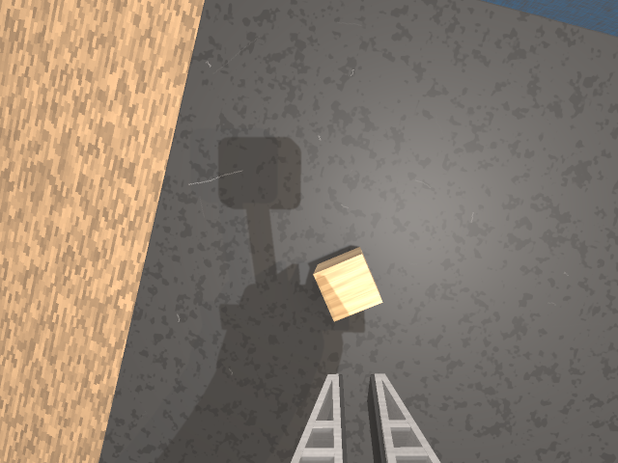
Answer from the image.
nearer the camera? pixel (73, 325) or the cube at (347, 284) Answer: The cube at (347, 284)
nearer the camera? pixel (212, 126) or pixel (155, 63) Answer: Pixel (212, 126)
nearer the camera? pixel (229, 328) or pixel (36, 281) Answer: Pixel (229, 328)
nearer the camera? pixel (76, 285) or pixel (529, 83) Answer: Pixel (529, 83)
What's the length of the vector from the cube at (347, 284) to pixel (229, 328), in mm? Write numbers in words. Answer: One hundred eight millimetres
Could you tell me how far apart pixel (76, 285) and pixel (212, 126) really are, in mm? Write numbers in words. Answer: Nine hundred sixty millimetres
